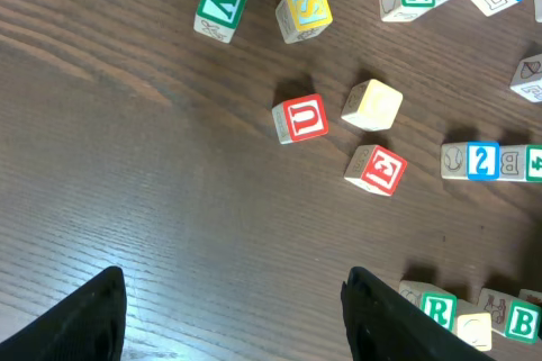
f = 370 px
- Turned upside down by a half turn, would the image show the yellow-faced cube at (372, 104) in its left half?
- yes
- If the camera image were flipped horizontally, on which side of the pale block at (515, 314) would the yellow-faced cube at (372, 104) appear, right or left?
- right
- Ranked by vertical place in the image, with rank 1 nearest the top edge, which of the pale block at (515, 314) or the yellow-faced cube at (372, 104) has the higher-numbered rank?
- the pale block
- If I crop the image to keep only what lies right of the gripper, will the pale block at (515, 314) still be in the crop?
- yes
